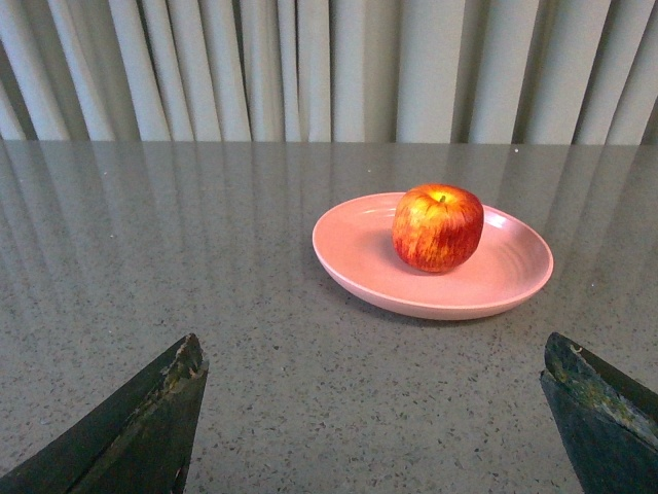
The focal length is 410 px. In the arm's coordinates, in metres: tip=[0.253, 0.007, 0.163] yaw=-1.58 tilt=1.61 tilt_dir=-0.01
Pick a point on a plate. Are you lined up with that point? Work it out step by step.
Plate: at (355, 247)
Where the gripper would land, going straight down: below the picture
Offset right in the picture: about 0.018 m
Offset up in the picture: about 0.248 m
Picture right, in the arm's axes = (cos(yaw), sin(yaw)) = (cos(-1.58), sin(-1.58)) = (-0.009, -1.000)
Picture up, in the arm's axes = (-sin(yaw), cos(yaw)) = (1.000, -0.009)
Move = offset right * picture right + offset up * picture up = 0.018 * (-0.009, -1.000) + 0.248 * (1.000, -0.009) = (0.248, -0.020) m
Goal = tip + move = (0.253, 0.007) + (0.248, -0.020) = (0.501, -0.013) m
Length of the move = sqrt(0.248^2 + (-0.020)^2) = 0.249 m
Lined up (within 0.02 m)? 0.249 >= 0.02, so no
